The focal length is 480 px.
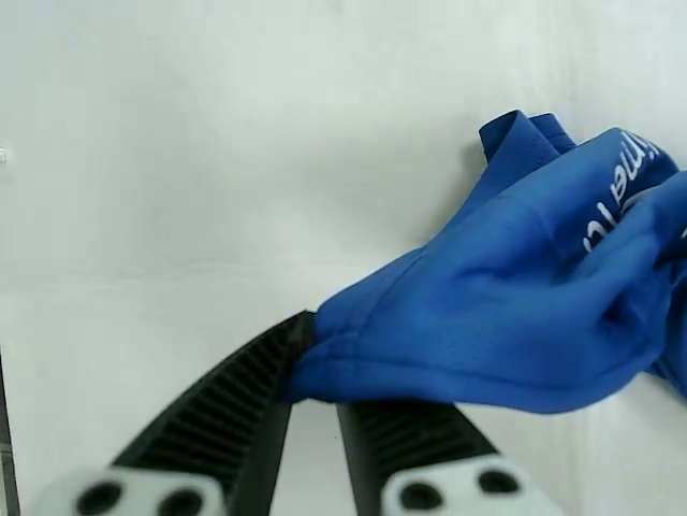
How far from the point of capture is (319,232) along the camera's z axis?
0.286 meters

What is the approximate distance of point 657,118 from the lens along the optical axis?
0.226 meters

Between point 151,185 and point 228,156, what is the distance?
0.062 metres

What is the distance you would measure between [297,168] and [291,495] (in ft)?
0.659

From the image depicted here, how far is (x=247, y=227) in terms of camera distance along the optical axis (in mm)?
302

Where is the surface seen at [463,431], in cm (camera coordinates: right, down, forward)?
(2.2, 3.2, 9.1)

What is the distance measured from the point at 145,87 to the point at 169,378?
0.640ft

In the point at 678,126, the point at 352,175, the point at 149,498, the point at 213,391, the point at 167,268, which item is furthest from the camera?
the point at 167,268

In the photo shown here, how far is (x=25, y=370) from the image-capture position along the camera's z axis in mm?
376

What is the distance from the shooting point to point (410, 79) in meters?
0.264

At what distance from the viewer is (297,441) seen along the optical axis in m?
0.299

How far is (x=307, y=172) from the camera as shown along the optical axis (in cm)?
28.7

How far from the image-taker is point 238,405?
100 millimetres

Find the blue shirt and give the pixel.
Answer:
(515, 312)

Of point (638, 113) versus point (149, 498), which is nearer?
point (149, 498)

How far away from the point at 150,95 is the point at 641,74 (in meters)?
0.284

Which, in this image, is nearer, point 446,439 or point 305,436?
point 446,439

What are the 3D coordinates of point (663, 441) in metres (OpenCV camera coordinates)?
(0.153, 0.086, 0.231)
